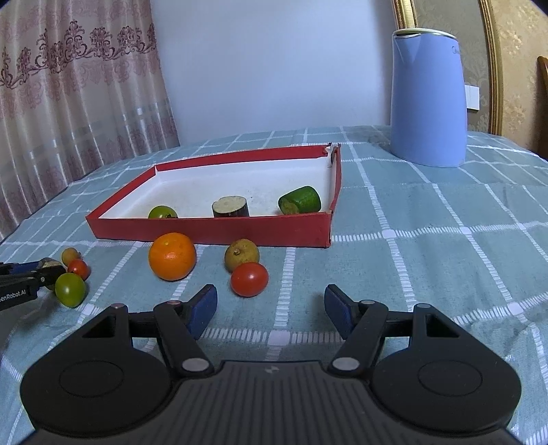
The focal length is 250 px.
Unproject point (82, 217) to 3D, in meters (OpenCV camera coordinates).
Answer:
(-0.348, -0.020, 0.381)

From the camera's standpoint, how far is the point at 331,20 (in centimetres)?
75.8

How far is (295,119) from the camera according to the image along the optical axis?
1075 millimetres

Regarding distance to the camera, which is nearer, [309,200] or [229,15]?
[309,200]

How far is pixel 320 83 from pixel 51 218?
1.050 metres

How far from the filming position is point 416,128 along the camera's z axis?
0.336 meters

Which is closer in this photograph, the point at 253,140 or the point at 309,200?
the point at 309,200

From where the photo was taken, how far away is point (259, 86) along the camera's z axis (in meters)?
1.042

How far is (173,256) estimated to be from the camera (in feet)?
0.659

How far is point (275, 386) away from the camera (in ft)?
0.163

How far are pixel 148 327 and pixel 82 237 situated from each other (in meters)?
0.336

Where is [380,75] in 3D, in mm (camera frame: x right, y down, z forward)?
(435, -606, 820)

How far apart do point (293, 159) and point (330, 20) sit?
85.3 centimetres

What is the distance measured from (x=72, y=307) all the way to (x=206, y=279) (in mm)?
145

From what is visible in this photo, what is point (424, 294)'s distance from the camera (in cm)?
15.6

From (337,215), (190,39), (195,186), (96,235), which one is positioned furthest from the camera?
(190,39)

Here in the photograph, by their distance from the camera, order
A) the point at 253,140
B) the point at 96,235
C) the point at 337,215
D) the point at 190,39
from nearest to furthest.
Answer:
the point at 337,215
the point at 96,235
the point at 253,140
the point at 190,39

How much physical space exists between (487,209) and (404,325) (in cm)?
25.9

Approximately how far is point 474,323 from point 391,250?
3.80 inches

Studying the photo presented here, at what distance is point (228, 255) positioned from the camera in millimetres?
202

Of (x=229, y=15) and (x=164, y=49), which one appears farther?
(x=164, y=49)

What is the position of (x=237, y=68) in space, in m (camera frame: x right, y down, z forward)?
(-0.157, -0.748, 1.025)

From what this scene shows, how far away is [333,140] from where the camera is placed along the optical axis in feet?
1.670
